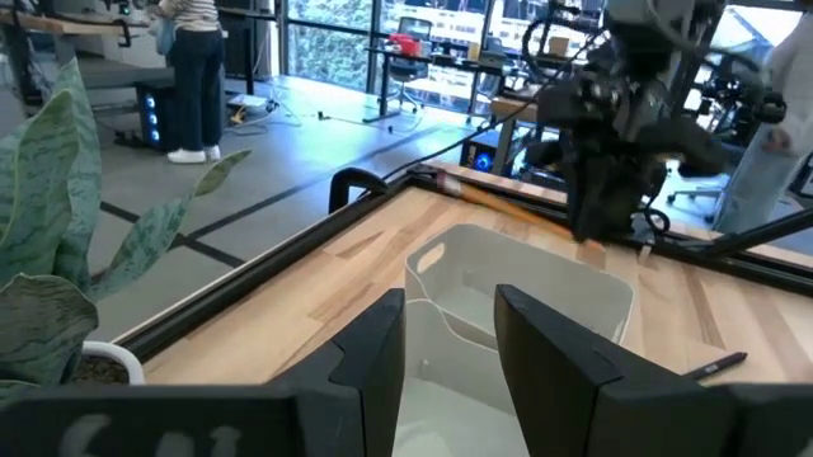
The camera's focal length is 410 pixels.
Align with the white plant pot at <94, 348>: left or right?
Should be left.
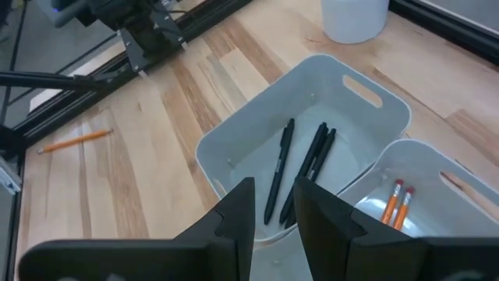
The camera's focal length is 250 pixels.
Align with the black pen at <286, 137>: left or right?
Should be right.
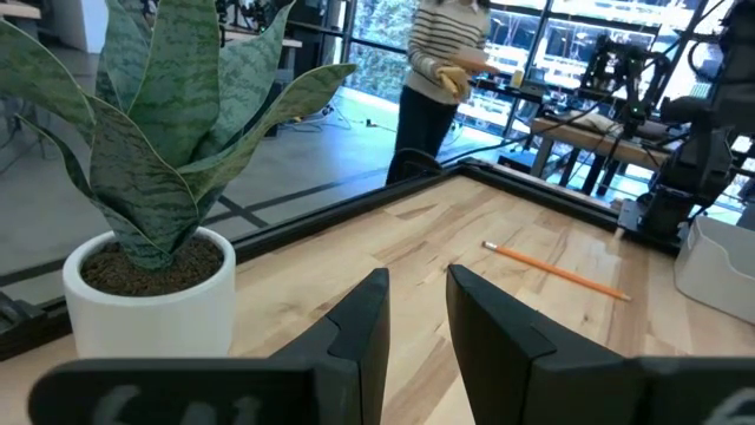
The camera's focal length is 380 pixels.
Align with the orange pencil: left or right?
Should be right.
